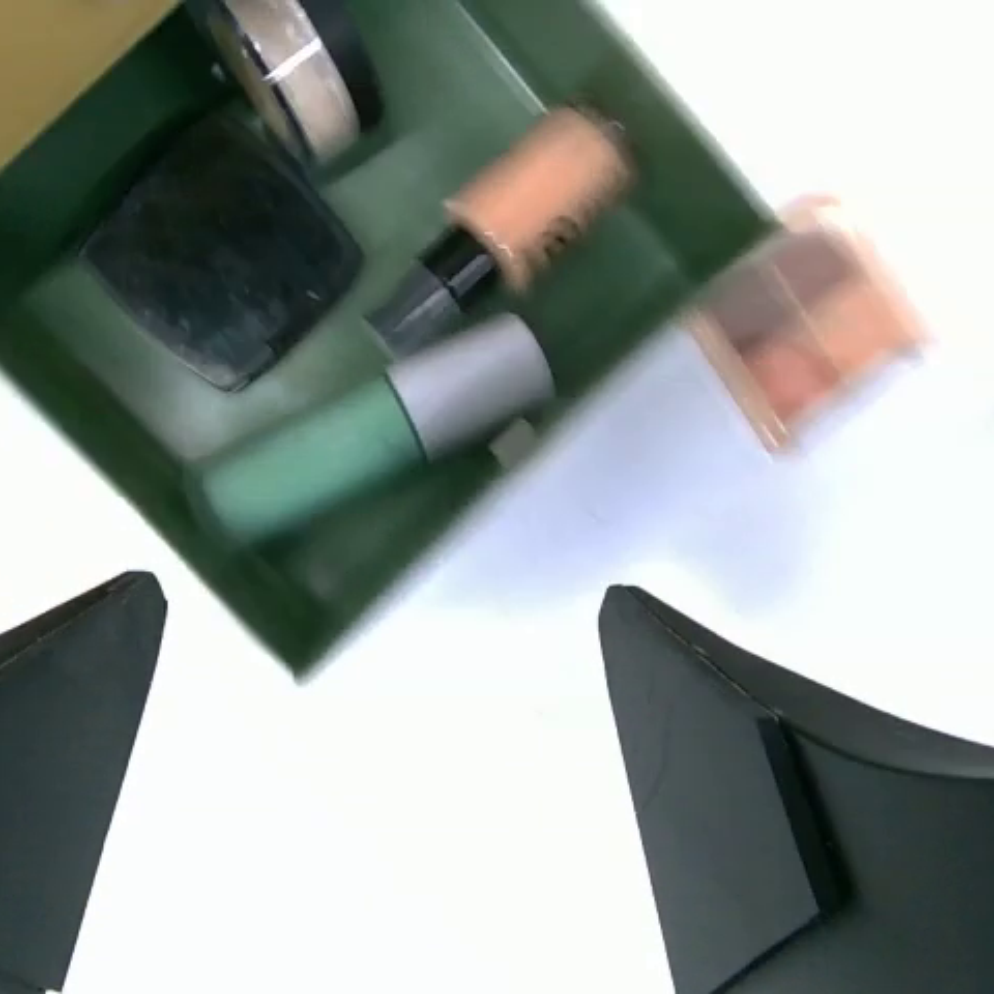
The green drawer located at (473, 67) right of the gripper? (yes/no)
Yes
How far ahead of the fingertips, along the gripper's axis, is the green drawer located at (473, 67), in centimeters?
20.1
